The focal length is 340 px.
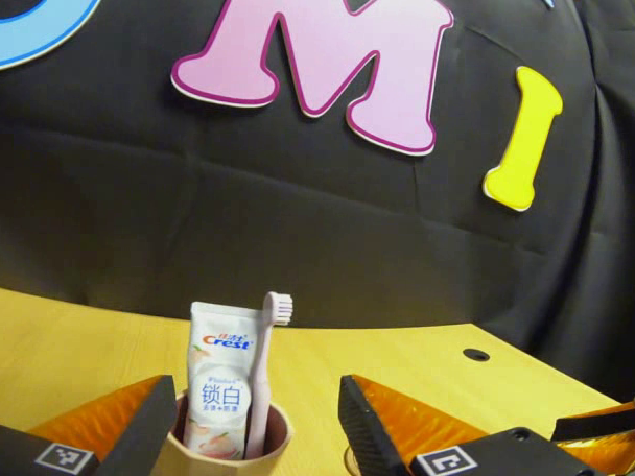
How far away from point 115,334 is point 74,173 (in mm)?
216

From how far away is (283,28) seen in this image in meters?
0.303

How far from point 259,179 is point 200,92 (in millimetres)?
126

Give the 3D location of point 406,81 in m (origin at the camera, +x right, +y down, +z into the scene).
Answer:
(0.125, -0.227, 0.384)

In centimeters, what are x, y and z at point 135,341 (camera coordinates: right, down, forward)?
(-20.4, 13.8, 32.5)

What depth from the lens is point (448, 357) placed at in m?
0.456

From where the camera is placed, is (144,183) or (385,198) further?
(385,198)

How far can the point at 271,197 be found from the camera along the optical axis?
0.371m

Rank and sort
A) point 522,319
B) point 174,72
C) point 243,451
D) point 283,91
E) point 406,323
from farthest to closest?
point 522,319 → point 406,323 → point 283,91 → point 174,72 → point 243,451

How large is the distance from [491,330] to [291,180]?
24.01 inches

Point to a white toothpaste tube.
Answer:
[219, 382]

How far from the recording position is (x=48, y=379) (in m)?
0.205

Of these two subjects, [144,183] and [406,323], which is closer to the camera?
[144,183]

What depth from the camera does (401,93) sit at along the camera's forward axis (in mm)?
387

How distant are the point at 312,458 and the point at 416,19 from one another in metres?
0.581

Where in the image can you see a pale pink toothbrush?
[264, 371]

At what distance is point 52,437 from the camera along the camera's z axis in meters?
0.061

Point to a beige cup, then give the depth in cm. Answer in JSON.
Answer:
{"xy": [219, 475], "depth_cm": 12.1}

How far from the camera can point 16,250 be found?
283mm

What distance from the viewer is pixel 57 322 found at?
0.299m
